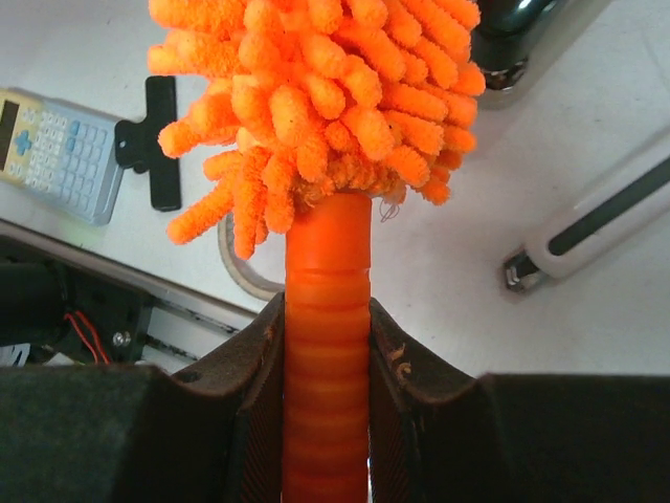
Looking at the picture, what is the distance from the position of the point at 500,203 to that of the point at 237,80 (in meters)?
0.166

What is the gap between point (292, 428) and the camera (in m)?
0.110

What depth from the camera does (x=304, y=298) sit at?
0.369 ft

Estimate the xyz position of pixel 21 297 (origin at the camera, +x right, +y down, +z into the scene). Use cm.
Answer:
(-22.2, 2.9, 29.2)

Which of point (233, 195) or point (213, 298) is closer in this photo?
point (233, 195)

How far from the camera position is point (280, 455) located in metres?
0.105

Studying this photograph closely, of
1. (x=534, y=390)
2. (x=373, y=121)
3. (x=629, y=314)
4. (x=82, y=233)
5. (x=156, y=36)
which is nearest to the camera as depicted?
(x=534, y=390)

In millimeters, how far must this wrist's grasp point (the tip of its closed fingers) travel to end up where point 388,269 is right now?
100

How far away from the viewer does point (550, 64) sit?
0.701 ft

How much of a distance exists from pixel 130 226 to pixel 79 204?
4.4 centimetres

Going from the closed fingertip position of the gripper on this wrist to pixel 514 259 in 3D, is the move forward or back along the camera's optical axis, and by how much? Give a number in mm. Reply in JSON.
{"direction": "forward", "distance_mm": 62}

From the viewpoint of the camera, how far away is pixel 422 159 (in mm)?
110

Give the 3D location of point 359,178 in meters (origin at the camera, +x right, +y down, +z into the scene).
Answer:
(0.007, -0.020, 0.109)

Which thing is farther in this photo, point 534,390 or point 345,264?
point 345,264

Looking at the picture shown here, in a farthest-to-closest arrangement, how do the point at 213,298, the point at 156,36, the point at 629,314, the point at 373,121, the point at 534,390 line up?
the point at 156,36 → the point at 213,298 → the point at 629,314 → the point at 373,121 → the point at 534,390

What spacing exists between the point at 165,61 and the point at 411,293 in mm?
174

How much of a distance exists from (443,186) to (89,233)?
0.313 metres

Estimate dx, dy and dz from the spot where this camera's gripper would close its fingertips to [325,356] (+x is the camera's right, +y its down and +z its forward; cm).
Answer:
(-0.1, 0.9, -4.0)

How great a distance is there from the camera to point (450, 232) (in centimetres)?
23.1

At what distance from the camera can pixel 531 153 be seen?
216 millimetres

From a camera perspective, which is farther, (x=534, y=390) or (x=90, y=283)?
(x=90, y=283)

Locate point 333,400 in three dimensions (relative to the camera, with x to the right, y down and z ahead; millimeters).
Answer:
(0, 38, 108)

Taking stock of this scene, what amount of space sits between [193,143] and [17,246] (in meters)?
0.343

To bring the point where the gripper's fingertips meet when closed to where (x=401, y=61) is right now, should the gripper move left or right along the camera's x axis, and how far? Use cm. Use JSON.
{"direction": "right", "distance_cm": 1.9}

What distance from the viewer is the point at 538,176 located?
0.215 meters

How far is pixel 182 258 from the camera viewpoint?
30.0 centimetres

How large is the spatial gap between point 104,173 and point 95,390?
327 millimetres
